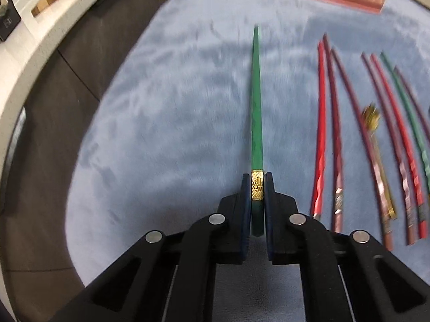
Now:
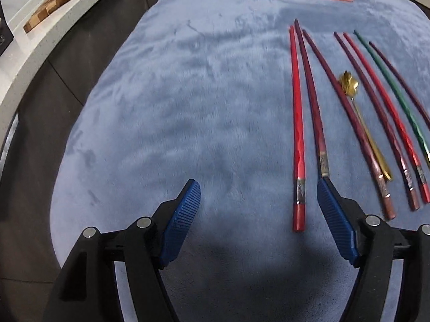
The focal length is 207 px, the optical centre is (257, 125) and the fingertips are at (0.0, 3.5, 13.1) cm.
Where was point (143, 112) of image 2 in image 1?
[165, 133]
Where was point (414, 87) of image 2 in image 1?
out of view
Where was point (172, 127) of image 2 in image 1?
[196, 153]
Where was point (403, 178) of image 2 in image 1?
[405, 215]
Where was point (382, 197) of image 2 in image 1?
[384, 233]
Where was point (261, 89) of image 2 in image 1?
[288, 118]
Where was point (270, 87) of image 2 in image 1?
[296, 116]
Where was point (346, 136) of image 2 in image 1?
[362, 174]
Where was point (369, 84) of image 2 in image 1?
[390, 117]
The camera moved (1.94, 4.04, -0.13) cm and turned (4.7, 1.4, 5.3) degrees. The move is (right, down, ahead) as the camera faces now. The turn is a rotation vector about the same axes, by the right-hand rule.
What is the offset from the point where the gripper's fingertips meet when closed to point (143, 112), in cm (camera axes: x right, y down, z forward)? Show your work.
In image 1: (165, 133)
Lens distortion: significant, but it mostly cancels in the depth
With the camera's turn undone = (165, 133) rotated by (-4.7, -1.4, -5.3) degrees = (160, 159)
Disparity in y = 159 − 112 = 47 px
Pixels from centre = 159 − 125 = 34 px
Depth = (focal length × move down − pixels from centre × move ahead) / disparity = (207 × 4.04 − 34 × (-0.13)) / 47 = (836.28 − (-4.42)) / 47 = 840.7 / 47 = 17.9 cm
Right of the camera ≈ -11.0 cm
Down from the camera ≈ -1.2 cm
From the fingertips = (right, down, depth) − fingertips = (-11.0, -1.2, 17.9) − (0.0, 3.5, 13.1) = (-11.0, -4.7, 4.8) cm
Between the fingers? no
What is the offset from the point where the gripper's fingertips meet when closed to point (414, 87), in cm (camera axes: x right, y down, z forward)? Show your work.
In image 1: out of view, so can't triangulate
Estimated depth ≈ 21.4 cm
Right of the camera ≈ 21.1 cm
Down from the camera ≈ -5.0 cm
From the fingertips = (right, down, depth) − fingertips = (21.1, -5.0, 21.4) − (0.0, 3.5, 13.1) = (21.1, -8.5, 8.3) cm
Between the fingers? no
